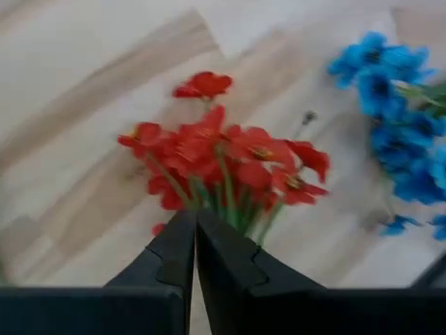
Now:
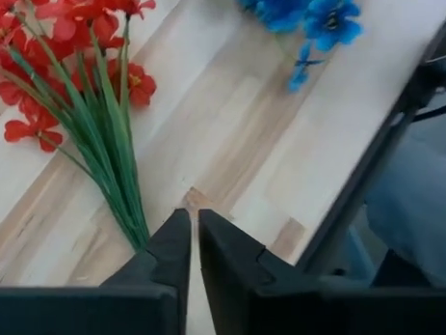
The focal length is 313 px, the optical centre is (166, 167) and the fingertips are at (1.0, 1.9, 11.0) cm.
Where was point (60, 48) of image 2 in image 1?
[239, 185]
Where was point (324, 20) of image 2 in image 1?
out of view
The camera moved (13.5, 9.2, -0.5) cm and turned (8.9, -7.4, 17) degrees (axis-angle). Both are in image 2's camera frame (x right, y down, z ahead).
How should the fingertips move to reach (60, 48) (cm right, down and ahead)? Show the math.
Same point in image 1: (239, 185)
Lens distortion: small
Corrected for the turn = (239, 185) rotated by (-8.9, 7.4, -17) degrees = (294, 206)
Shift in x = 294 - 60 = 234 px
Pixels from centre = 294 - 166 = 128 px
Depth = (focal length × move right - pixels from centre × move ahead) / shift = (313 × 13.5 - 128 × (-0.5)) / 234 = (4225.5 - (-64)) / 234 = 4289.5 / 234 = 18.3 cm
Right of the camera = (x - centre x) × depth / focal length = (60 - 166) × 18.3 / 313 = -6.2 cm
Down from the camera = (y - centre y) × depth / focal length = (48 - 167) × 18.3 / 313 = -7.0 cm
From the fingertips = (right, down, depth) - fingertips = (-6.2, -7.0, 18.3) - (1.0, 1.9, 11.0) = (-7.2, -8.9, 7.3) cm
Between the fingers? no
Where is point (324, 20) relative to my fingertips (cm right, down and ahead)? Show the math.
Same point in image 1: out of view, so can't triangulate
Depth ≈ 18.7 cm
Right of the camera = (x - centre x) × depth / focal length = (324 - 166) × 18.7 / 313 = 9.4 cm
Down from the camera = (y - centre y) × depth / focal length = (20 - 167) × 18.7 / 313 = -8.8 cm
From the fingertips = (right, down, depth) - fingertips = (9.4, -8.8, 18.7) - (1.0, 1.9, 11.0) = (8.4, -10.7, 7.7) cm
Between the fingers? no
